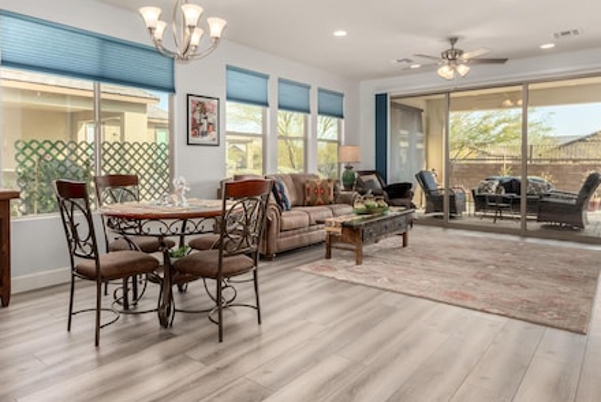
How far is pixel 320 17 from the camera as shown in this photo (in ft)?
14.3

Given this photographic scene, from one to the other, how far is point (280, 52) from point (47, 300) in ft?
13.9

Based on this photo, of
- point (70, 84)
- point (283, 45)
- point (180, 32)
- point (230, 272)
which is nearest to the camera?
point (230, 272)

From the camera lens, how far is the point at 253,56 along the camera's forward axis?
18.3ft

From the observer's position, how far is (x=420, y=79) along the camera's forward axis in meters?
7.22

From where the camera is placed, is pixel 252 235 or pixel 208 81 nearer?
pixel 252 235

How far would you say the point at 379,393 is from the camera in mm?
2028

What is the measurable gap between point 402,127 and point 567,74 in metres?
2.58

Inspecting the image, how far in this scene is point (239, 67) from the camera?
535 cm

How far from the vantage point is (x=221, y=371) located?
218 cm

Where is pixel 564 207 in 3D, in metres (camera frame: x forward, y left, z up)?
(6.24, -3.77, -0.06)

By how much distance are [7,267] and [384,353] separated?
274 centimetres

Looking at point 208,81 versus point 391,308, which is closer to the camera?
point 391,308

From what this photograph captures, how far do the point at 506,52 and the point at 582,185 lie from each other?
2.14 meters

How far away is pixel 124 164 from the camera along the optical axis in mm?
4147

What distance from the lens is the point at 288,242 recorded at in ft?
15.8

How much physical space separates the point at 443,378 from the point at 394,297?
1.24m

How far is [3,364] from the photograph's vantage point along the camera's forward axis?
2.17 meters

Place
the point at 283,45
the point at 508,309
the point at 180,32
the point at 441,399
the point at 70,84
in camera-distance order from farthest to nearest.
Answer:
the point at 283,45 > the point at 180,32 > the point at 70,84 > the point at 508,309 > the point at 441,399

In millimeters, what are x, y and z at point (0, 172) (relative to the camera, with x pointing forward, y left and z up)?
(3256, 2482, 234)

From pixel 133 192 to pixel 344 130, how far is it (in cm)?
463

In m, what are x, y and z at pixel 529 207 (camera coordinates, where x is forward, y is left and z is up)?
(6.50, -3.42, -0.07)

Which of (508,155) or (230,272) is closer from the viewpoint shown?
(230,272)
